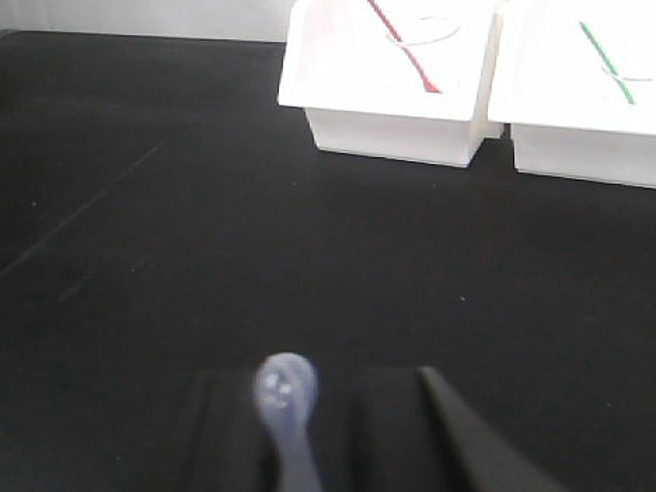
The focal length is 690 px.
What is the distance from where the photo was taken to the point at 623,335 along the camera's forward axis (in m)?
0.358

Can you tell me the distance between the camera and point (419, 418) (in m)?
0.094

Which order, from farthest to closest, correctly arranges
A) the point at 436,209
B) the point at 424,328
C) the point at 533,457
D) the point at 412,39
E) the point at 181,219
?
the point at 412,39, the point at 181,219, the point at 436,209, the point at 424,328, the point at 533,457

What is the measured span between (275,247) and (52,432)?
176 millimetres

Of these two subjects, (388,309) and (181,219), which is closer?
(388,309)

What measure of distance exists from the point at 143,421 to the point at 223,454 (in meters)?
0.296

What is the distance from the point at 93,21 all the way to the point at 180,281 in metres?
0.554

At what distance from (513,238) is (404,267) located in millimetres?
70

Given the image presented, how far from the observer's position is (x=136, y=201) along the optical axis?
1.769 ft

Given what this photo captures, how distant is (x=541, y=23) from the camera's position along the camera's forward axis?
47.1cm

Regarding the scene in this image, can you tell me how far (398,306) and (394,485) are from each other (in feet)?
1.043

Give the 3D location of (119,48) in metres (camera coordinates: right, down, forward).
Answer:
(-0.249, -0.237, 0.823)

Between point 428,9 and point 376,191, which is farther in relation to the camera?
point 428,9

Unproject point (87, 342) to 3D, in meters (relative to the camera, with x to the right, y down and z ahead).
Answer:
(-0.145, 0.059, 0.418)

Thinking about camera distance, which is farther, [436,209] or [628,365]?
[436,209]

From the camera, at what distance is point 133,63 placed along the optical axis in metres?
0.774

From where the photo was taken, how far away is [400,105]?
18.40 inches

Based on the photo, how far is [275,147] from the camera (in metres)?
0.571

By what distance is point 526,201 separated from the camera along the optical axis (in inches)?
18.05

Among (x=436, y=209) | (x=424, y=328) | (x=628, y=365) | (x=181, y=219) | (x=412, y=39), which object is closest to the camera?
(x=628, y=365)

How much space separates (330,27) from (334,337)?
26.1cm

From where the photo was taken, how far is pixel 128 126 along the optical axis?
650 mm

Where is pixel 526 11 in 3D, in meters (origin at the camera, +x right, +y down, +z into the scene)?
(0.126, -0.149, 0.442)
